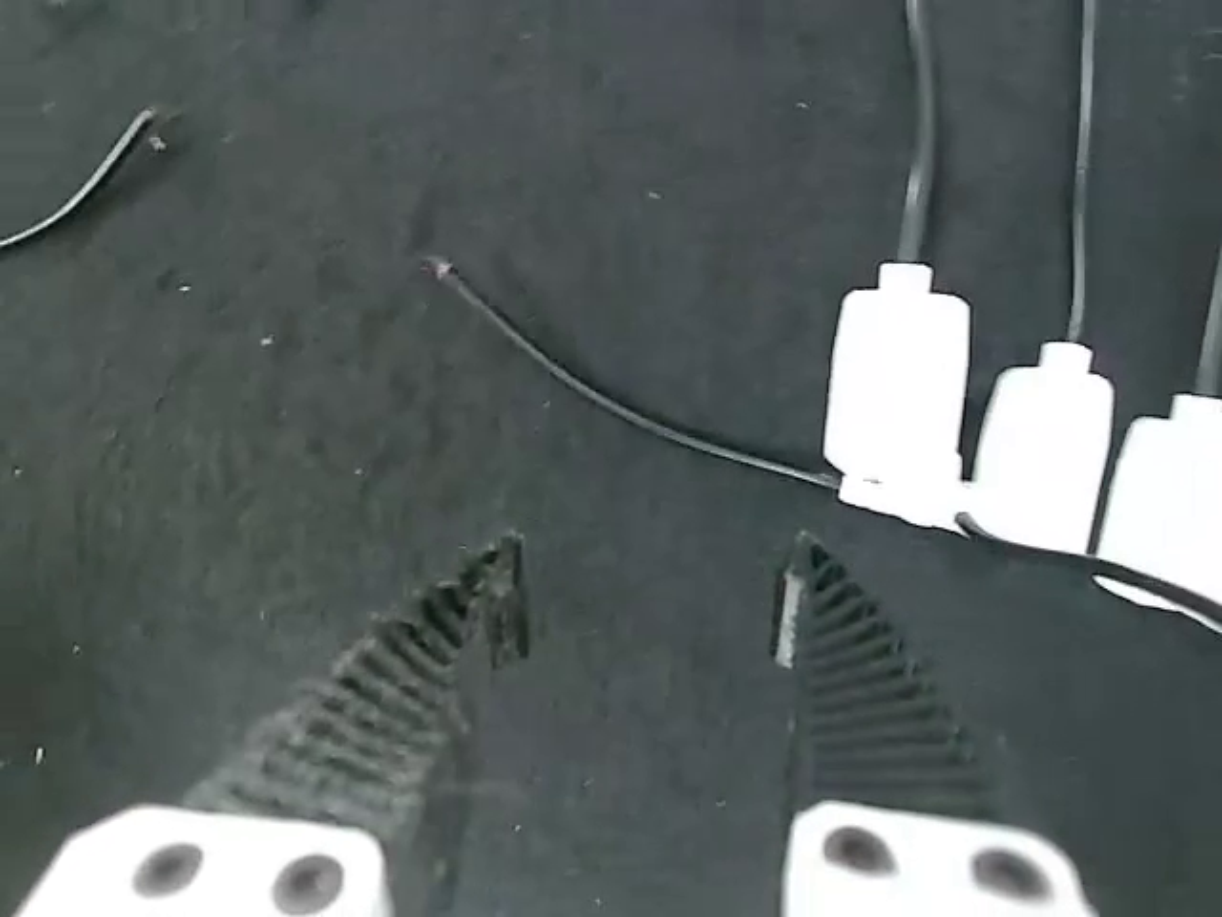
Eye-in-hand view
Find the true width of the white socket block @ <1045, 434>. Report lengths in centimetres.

3.5 cm.

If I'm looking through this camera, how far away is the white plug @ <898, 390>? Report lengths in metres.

0.235 m.

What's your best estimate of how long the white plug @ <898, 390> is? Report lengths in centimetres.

6.9 cm.

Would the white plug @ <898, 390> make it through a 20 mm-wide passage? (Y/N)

N.

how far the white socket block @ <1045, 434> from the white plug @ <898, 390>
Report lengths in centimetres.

4.4 cm.

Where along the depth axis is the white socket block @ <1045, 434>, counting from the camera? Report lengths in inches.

9.4 in.

